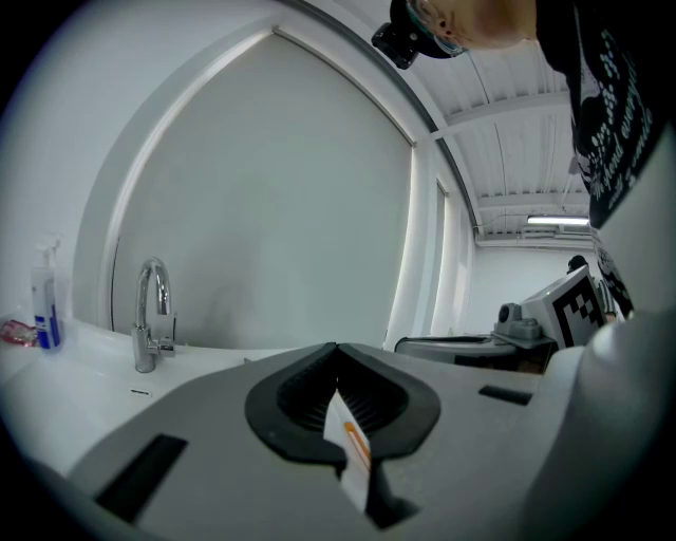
Question: Roughly how far is the point at [358, 207] from the point at [265, 180] in the actual scene?
A) 1.413 m
B) 0.530 m
C) 2.306 m
D) 0.865 m
Answer: B) 0.530 m

Question: Roughly how far is the point at [434, 219] from the point at [452, 144] in the actual scene?
A) 0.507 m
B) 0.974 m
C) 1.871 m
D) 3.596 m
Answer: B) 0.974 m

Question: Roughly how far is the point at [252, 205] from the point at [399, 191] in the actual scene?
A) 1.089 m
B) 0.773 m
C) 0.549 m
D) 1.534 m
Answer: A) 1.089 m

Question: what depth is the point at [399, 191] at
A) 4.639 m
B) 2.320 m
C) 1.160 m
Answer: C) 1.160 m

Question: Camera distance of the point at [358, 207]?
A) 1.492 m
B) 0.898 m
Answer: B) 0.898 m

Question: Quick one: depth of the point at [230, 343]?
A) 0.899 m
B) 0.529 m
Answer: B) 0.529 m

Question: Distance of the point at [265, 180] from the lens?
A) 0.865 m
B) 0.568 m
Answer: B) 0.568 m

Question: Is the point at [252, 205] nearer the camera than the point at [452, 144], or is it the reverse?
A) the point at [252, 205]
B) the point at [452, 144]
Answer: A) the point at [252, 205]

